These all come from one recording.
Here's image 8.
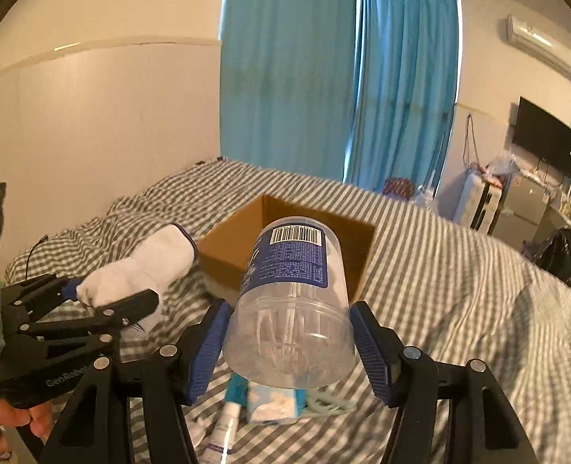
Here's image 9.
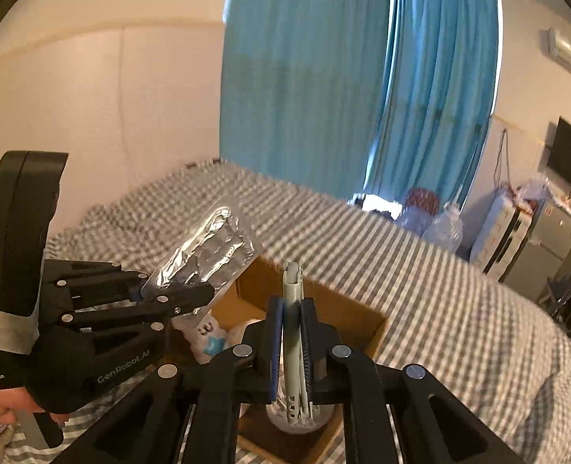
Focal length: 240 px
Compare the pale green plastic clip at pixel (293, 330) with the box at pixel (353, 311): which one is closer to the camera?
The pale green plastic clip
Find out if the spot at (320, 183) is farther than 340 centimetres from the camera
No
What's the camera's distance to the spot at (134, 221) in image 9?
47.0 centimetres
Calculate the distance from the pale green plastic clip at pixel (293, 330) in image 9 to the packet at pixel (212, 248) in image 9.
9.4 centimetres
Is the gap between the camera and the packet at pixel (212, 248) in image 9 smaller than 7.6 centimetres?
No
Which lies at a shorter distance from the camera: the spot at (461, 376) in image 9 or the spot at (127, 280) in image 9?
The spot at (127, 280) in image 9
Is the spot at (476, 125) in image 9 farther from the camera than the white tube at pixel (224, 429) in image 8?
Yes
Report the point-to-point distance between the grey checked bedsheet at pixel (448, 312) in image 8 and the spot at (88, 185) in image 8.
85.4 centimetres
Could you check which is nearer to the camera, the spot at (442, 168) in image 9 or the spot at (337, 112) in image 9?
The spot at (337, 112) in image 9
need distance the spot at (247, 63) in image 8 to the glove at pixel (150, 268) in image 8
106.2 centimetres
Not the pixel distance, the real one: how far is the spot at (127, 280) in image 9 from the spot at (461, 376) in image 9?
40.8 centimetres
